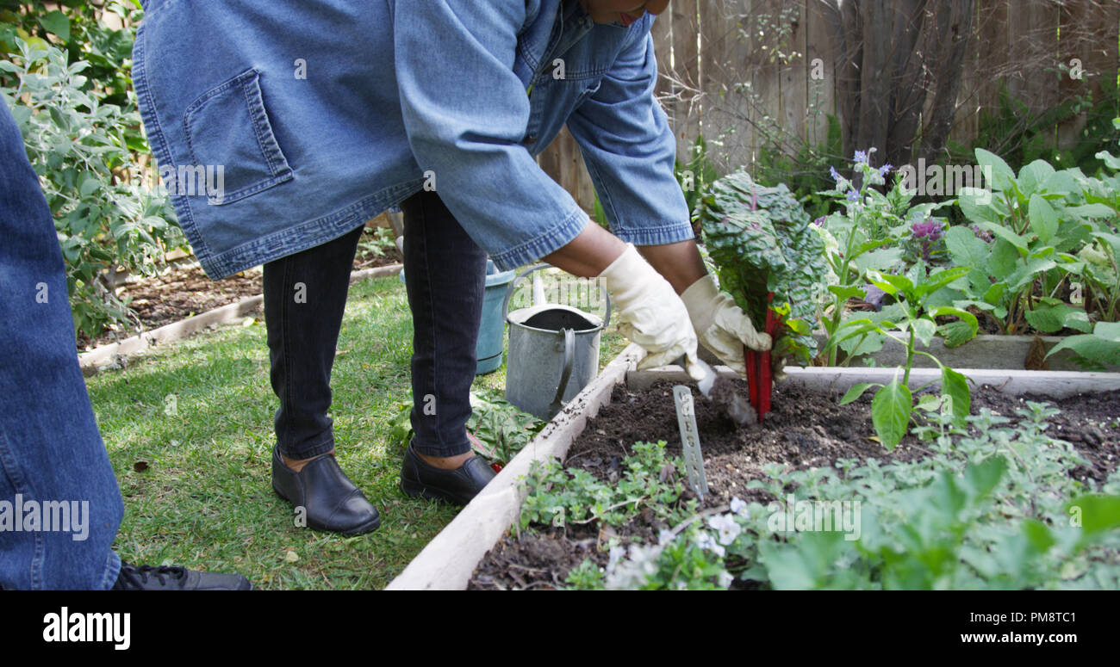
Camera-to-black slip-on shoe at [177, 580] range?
1.51 meters.

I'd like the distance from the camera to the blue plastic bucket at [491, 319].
2.55 meters.

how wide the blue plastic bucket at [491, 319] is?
0.29 meters.

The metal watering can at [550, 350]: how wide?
0.20 meters.

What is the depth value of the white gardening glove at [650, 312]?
1.51 meters.

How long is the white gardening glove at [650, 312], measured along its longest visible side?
0.22 meters.

